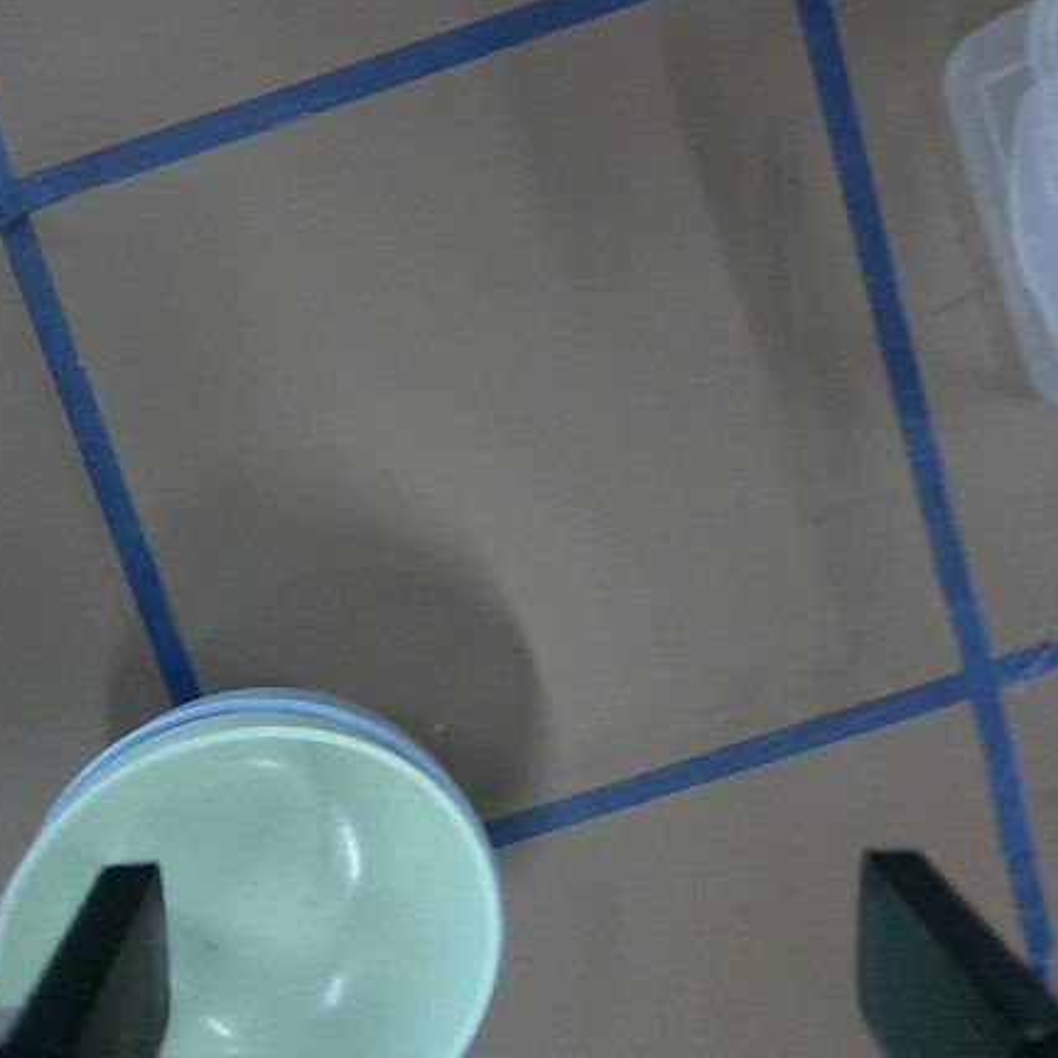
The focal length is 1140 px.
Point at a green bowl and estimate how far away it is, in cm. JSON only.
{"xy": [246, 897], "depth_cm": 35.5}
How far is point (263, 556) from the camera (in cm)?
35.4
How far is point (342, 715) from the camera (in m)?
0.32
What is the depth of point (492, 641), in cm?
36.1
